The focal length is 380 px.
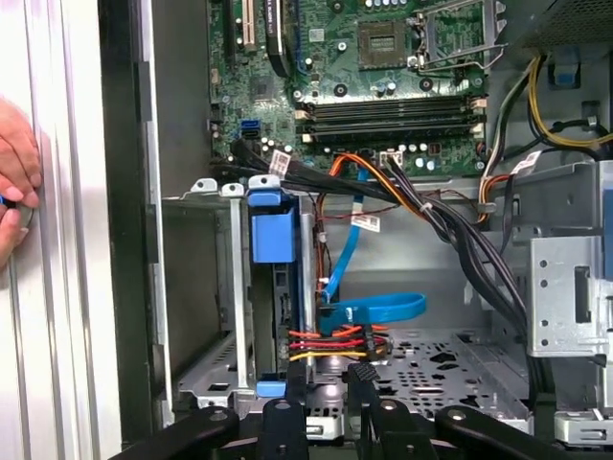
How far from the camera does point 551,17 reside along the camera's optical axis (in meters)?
0.25

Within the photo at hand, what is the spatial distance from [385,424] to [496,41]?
1.039 ft

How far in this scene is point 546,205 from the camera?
0.24 metres

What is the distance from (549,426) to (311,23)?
34.7cm

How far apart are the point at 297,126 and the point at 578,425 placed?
287 mm

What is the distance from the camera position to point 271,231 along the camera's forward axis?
0.21 metres

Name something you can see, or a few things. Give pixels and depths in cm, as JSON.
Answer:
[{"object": "drive cage", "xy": [206, 287], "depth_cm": 33.2}, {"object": "disk", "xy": [270, 287], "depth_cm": 21.5}]

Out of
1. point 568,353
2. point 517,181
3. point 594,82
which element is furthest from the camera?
point 594,82

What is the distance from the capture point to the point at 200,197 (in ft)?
0.76

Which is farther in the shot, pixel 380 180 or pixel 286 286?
pixel 380 180

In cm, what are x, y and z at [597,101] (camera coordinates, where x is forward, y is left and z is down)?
(32.8, -25.6, -11.6)

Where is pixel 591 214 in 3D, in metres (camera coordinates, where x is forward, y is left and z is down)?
(0.196, -0.149, -0.010)

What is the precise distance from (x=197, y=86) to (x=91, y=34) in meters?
0.16

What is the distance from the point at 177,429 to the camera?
0.10 m

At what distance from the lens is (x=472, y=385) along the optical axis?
0.25m

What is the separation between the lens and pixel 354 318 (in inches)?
8.76

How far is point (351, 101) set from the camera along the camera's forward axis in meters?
0.34

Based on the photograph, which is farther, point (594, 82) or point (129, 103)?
point (594, 82)
